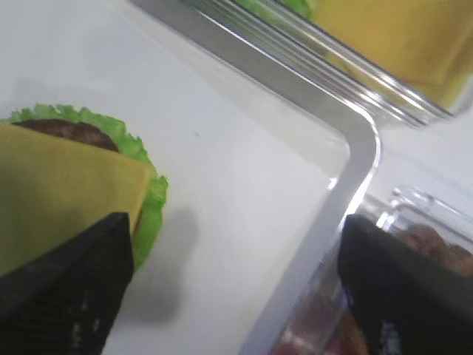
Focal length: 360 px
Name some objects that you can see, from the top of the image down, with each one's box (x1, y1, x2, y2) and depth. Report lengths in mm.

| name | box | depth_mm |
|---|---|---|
| clear plastic container | [234, 0, 473, 126] | 210 |
| yellow cheese slice | [312, 0, 473, 85] | 213 |
| green lettuce leaf | [7, 104, 168, 270] | 208 |
| brown burger patty | [14, 119, 119, 152] | 188 |
| yellow cheese slice | [0, 124, 154, 276] | 182 |
| clear plastic container | [271, 186, 473, 355] | 200 |

